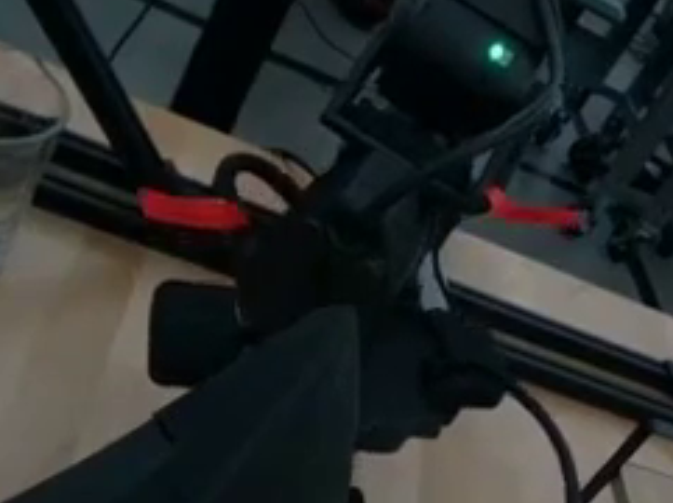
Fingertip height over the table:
39.7 cm
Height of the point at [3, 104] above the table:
8.3 cm
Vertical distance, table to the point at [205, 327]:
13.9 cm
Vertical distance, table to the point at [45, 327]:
0.0 cm
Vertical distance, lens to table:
45.8 cm
